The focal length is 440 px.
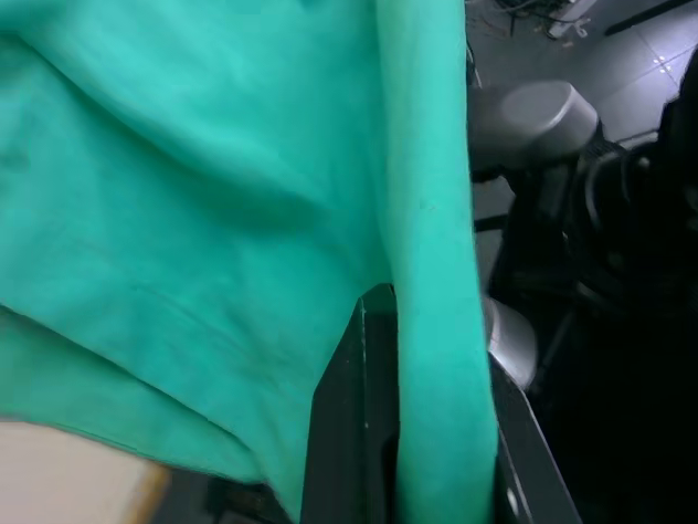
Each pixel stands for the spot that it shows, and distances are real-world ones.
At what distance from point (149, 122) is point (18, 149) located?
46mm

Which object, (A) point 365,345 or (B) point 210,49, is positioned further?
(B) point 210,49

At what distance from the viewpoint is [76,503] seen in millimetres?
141

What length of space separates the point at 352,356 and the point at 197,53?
11.6cm

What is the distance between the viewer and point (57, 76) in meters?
0.141

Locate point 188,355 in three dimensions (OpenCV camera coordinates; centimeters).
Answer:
(-4.8, 2.8, 13.1)

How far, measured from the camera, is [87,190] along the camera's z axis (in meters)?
0.138

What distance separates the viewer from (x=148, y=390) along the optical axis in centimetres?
13.7

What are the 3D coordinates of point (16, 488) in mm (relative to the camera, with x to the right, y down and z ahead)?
(-108, 73, 139)

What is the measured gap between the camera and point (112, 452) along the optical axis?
14.3 cm

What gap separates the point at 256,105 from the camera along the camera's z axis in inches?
4.95

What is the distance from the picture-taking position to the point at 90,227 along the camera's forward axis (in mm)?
137

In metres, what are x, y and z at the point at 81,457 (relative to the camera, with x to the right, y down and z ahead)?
(-0.089, 0.065, 0.143)

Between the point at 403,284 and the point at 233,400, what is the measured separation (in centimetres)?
7.9

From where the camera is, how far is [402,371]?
6.1 centimetres

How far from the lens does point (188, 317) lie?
13.1cm

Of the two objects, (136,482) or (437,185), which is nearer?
(437,185)

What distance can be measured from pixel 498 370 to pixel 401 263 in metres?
0.023

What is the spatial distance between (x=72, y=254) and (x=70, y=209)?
15 millimetres

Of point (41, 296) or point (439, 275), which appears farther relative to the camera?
point (41, 296)

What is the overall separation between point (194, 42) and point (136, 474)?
14.3 cm
